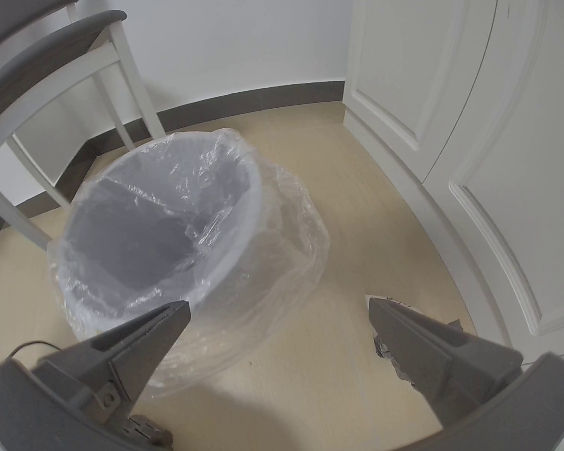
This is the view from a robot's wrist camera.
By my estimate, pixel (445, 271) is 34.5cm from the camera.
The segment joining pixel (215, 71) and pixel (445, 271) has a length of 91.1cm.
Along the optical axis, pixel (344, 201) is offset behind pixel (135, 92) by 19.4cm.
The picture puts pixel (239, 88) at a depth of 63.6cm.
